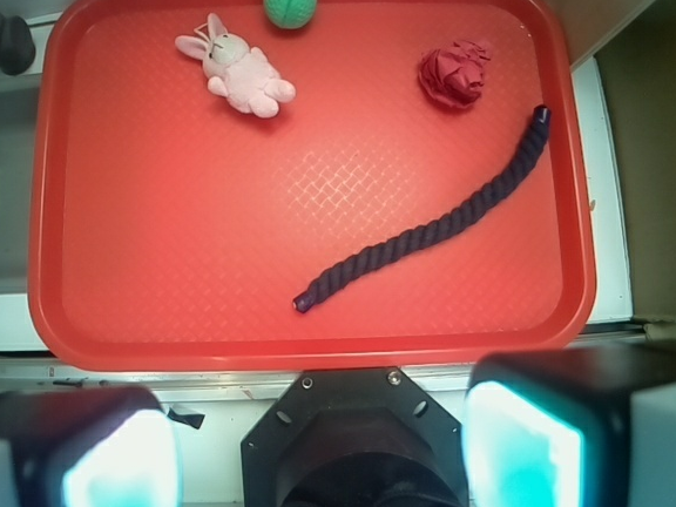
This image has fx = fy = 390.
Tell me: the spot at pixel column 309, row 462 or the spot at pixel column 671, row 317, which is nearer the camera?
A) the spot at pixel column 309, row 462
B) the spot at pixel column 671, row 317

A

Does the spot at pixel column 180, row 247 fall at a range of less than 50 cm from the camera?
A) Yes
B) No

A

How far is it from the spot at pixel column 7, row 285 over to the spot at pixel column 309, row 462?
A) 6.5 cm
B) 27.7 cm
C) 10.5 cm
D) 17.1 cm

B

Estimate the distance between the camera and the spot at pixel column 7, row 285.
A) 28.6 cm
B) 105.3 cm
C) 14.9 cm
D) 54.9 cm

A

